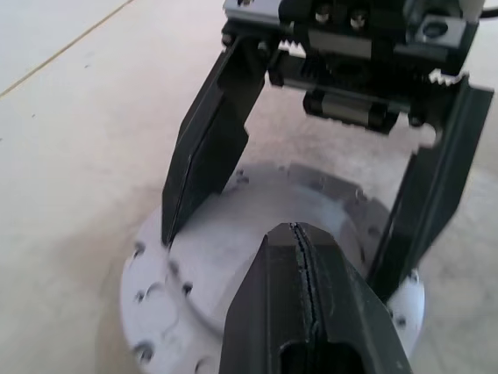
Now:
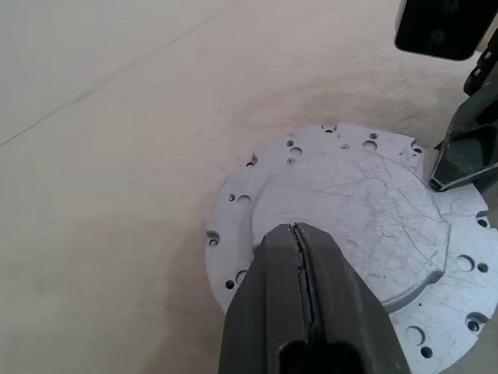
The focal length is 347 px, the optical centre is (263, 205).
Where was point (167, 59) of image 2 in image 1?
[38, 73]
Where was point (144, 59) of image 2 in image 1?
[11, 76]
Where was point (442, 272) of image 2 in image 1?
hidden
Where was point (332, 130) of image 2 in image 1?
moved
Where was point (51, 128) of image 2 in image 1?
out of view
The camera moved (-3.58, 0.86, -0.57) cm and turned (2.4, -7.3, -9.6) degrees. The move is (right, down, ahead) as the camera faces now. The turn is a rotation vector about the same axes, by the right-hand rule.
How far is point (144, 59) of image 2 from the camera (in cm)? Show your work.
In image 1: (11, 76)
Lens distortion: too large to triangulate
Depth by eye ≈ 27.1 cm
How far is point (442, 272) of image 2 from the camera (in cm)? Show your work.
In image 1: hidden, so can't triangulate
Depth by eye ≈ 9.9 cm
